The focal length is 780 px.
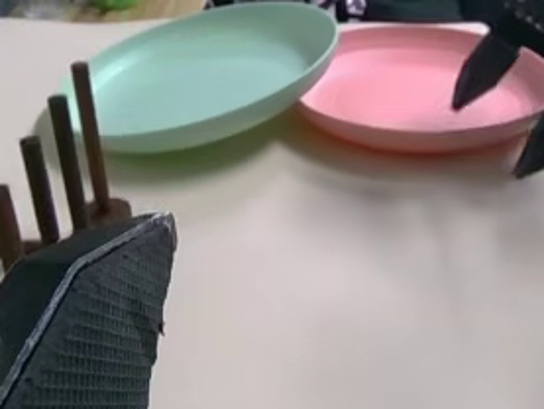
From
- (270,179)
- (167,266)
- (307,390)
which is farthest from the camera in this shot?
(270,179)

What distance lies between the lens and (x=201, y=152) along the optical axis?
1.564 feet

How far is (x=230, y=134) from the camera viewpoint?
1.538 feet

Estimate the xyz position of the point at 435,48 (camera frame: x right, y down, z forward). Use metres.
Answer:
(0.128, -0.123, 0.601)

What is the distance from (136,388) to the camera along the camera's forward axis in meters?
0.091

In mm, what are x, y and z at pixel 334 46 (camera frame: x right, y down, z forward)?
(40, -101, 495)

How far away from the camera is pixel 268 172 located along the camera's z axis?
18.01 inches

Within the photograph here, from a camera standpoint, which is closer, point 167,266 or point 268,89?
point 167,266

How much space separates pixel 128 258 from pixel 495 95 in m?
0.469

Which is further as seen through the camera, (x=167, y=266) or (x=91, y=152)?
(x=91, y=152)

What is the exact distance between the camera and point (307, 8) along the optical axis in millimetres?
567

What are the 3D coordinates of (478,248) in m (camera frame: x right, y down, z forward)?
(0.105, 0.023, 0.389)

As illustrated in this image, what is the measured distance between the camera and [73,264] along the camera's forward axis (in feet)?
0.264

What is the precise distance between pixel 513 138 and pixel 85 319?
434mm

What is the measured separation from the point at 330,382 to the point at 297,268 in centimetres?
7.8

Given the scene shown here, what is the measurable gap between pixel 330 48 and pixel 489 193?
14.1 centimetres

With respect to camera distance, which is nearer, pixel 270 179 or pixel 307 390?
pixel 307 390

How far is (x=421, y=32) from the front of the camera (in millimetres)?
611

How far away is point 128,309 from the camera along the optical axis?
9.1cm

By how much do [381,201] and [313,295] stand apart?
3.51 inches

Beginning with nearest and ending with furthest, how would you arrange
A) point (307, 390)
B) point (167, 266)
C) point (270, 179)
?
point (167, 266)
point (307, 390)
point (270, 179)

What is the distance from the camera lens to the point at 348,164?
0.462 meters

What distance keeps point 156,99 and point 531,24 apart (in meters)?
0.245
